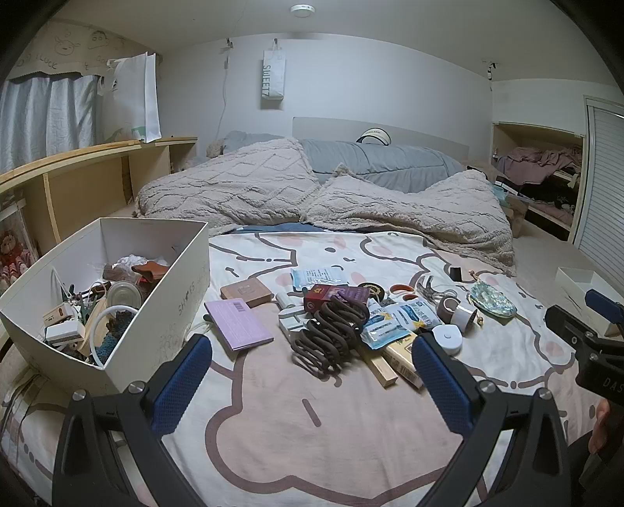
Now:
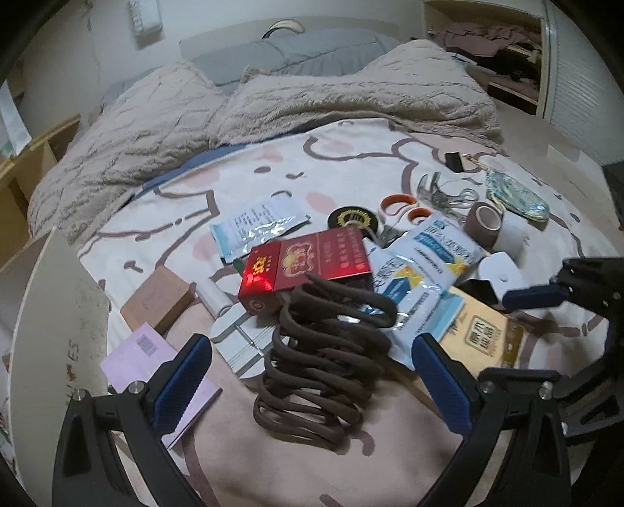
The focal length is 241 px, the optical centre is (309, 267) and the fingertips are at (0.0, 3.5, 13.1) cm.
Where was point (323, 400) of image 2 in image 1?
[322, 357]
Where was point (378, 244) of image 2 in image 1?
[380, 304]
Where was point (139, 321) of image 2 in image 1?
[234, 296]
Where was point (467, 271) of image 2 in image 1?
[424, 327]
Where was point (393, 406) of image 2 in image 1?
[358, 371]
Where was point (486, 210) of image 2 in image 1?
[451, 300]
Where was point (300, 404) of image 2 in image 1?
[311, 356]
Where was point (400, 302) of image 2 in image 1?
[376, 323]
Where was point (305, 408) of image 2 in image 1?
[313, 358]
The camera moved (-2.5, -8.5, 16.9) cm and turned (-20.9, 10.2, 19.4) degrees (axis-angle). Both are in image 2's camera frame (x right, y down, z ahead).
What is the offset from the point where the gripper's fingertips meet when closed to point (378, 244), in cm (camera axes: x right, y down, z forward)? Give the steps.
Same point in image 1: (380, 304)
Lens distortion: small
Corrected for the turn = (380, 304) rotated by (20.9, -10.2, -19.4) degrees = (330, 198)
Parallax in x = 330 − 378 = -48 px
Pixels from centre = 330 − 309 = 21 px
Depth = (focal length × move right − pixels from centre × move ahead) / parallax = (241 × (-2.5) − 21 × 16.9) / (-48) = (-602.5 − 354.9) / (-48) = -957.4 / (-48) = 19.9 cm
Right of the camera ≈ 5.9 cm
Down from the camera ≈ -2.0 cm
From the fingertips = (right, down, depth) − fingertips = (5.9, -2.0, 19.9) − (0.0, 3.5, 13.1) = (5.9, -5.5, 6.8) cm
Between the fingers? no
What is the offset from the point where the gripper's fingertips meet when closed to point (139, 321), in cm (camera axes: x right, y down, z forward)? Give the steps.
Same point in image 1: (234, 296)
Lens distortion: too large to triangulate
Depth ≈ 18.3 cm
Right of the camera ≈ -16.2 cm
Down from the camera ≈ 5.1 cm
From the fingertips = (right, down, depth) − fingertips = (-16.2, 5.1, 18.3) − (0.0, 3.5, 13.1) = (-16.2, 1.6, 5.2) cm
Between the fingers? no
